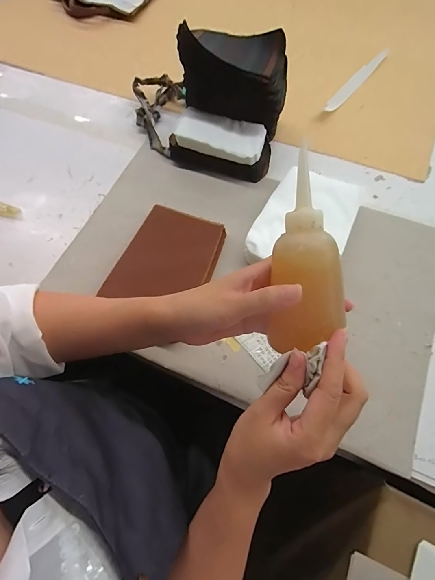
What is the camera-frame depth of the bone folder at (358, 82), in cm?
64.8
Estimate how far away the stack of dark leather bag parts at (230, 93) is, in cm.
53.1
